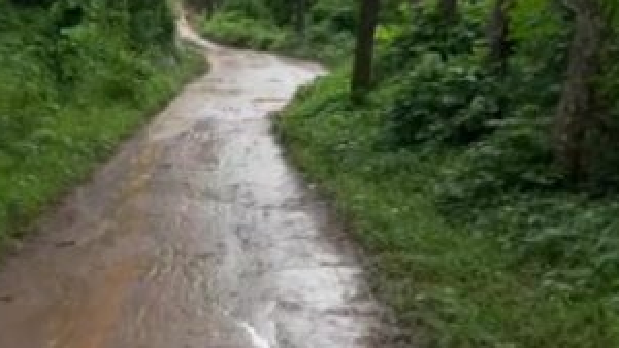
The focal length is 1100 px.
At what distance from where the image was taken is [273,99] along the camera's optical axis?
23.4 m

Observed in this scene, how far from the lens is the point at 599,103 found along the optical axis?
369 inches

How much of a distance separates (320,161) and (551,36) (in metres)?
3.41

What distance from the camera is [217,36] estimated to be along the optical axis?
46421 millimetres

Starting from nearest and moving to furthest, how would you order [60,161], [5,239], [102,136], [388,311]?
[388,311]
[5,239]
[60,161]
[102,136]

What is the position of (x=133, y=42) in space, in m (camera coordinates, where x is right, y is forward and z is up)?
(-4.08, 25.37, 3.06)

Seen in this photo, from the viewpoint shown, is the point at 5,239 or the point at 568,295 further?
the point at 5,239

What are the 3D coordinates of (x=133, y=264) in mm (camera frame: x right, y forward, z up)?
(-1336, 8283, -689)

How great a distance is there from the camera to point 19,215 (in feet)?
30.5

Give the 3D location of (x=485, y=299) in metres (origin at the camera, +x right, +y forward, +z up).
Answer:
(1.09, 7.07, -0.79)

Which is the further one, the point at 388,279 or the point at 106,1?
the point at 106,1

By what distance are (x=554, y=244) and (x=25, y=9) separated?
16.2 m

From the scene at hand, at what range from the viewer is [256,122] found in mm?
18769

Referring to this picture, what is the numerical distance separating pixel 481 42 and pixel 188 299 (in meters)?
9.40

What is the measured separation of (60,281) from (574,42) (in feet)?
15.7

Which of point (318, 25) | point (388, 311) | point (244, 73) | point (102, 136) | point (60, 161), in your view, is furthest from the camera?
point (318, 25)

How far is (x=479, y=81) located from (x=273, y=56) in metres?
26.3

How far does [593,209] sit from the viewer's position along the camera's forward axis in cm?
845

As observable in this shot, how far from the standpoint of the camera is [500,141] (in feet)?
34.3

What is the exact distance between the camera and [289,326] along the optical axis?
6.91m

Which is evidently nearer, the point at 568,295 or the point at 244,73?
the point at 568,295

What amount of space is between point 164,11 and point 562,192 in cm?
2084

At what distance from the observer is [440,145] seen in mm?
12445
